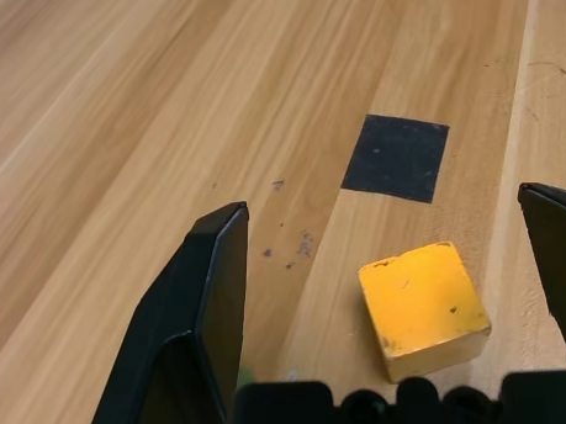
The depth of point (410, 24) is 0.315 meters.
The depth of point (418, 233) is 0.246 meters.
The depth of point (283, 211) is 0.271 meters.
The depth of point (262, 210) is 0.275 meters.
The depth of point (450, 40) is 0.301 meters.
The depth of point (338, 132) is 0.286 meters.
